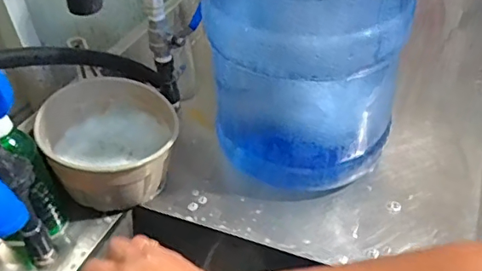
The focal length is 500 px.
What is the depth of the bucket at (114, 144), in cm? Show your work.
Endpoints: (33, 133), (179, 133)
Real size ~ 19.3 cm
Apparent size = 179 - 33 = 146 px
Depth = focal length * real size / apparent size = 500 * 19.3 / 146 = 66.1 cm
